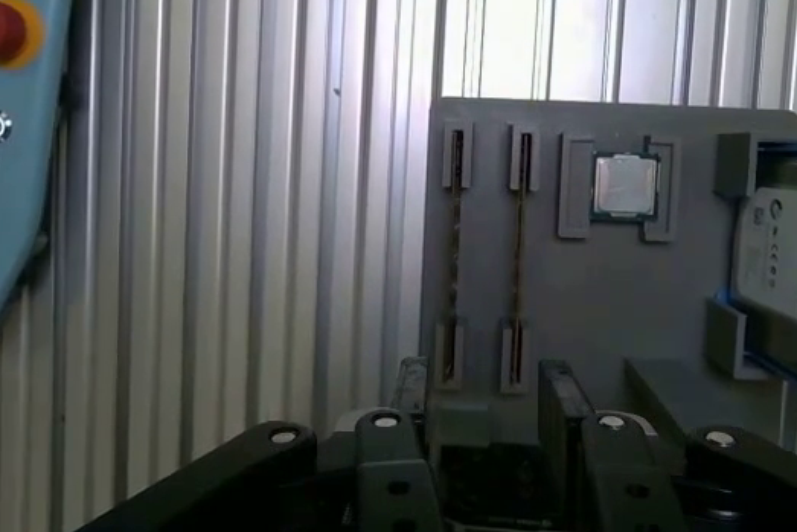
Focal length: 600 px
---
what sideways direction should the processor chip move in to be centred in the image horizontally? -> left
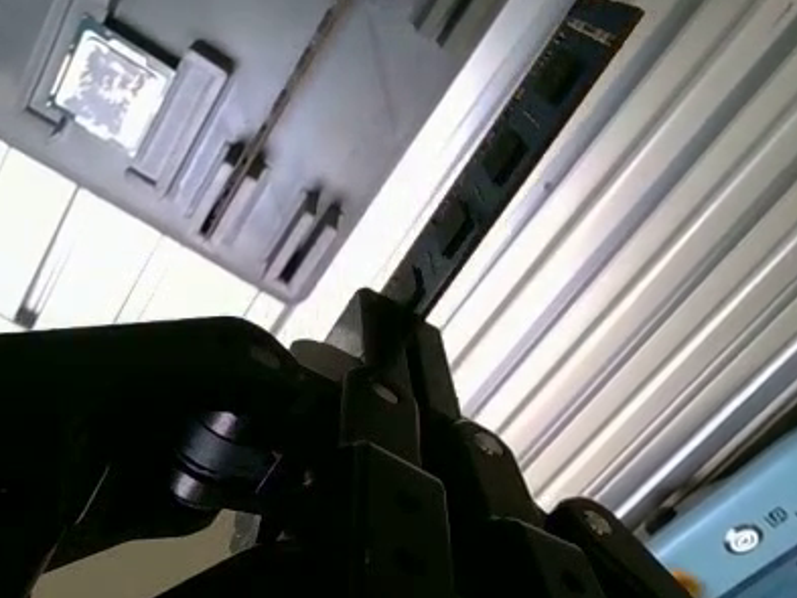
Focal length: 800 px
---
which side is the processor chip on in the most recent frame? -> left
